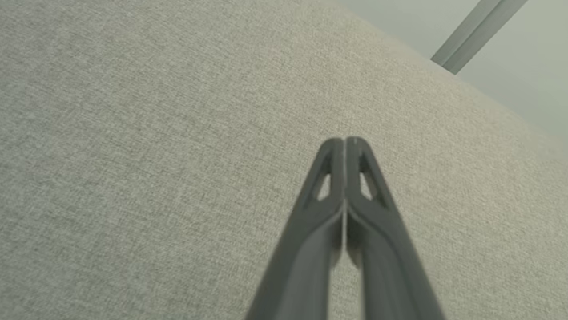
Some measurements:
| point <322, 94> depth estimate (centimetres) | 28 |
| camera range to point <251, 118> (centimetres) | 23 |
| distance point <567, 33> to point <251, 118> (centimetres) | 64 |
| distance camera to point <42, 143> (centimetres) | 18 |
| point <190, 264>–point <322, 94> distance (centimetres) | 15 |
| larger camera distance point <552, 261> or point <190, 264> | point <552, 261> |
